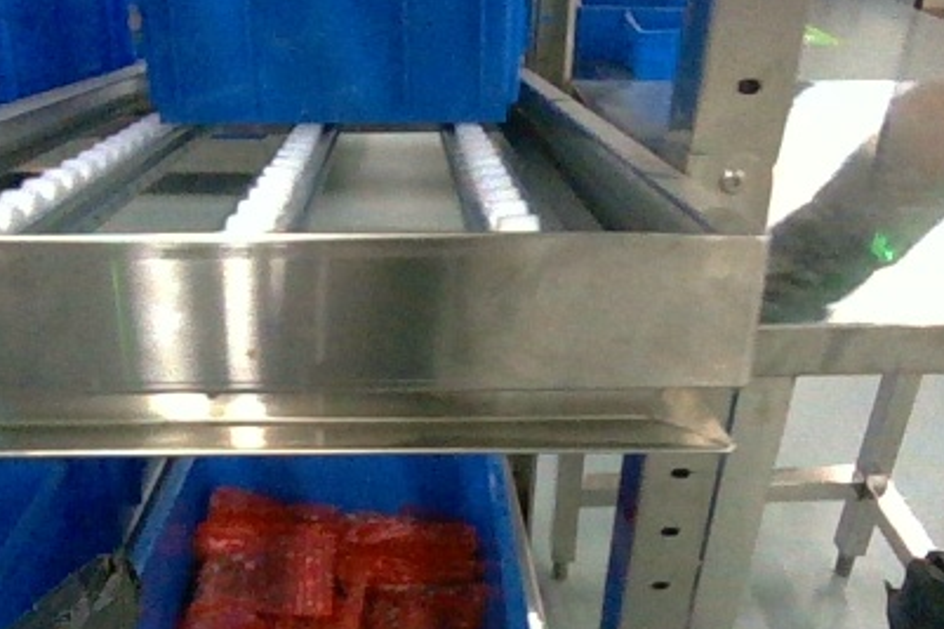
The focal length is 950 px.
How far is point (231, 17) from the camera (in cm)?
80.5
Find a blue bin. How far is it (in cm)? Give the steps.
Position in the image: (347, 20)
Endpoints: (143, 22), (520, 17)
Size in the image = √((520 - 143)² + (22 - 17)²) = 377 px
Actual size ≈ 32.1 cm
Distance from the camera = focal length · actual size / size in the image = 950 · 32.1 / 377 = 80.9 cm
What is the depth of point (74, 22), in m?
1.005
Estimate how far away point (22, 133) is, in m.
0.744
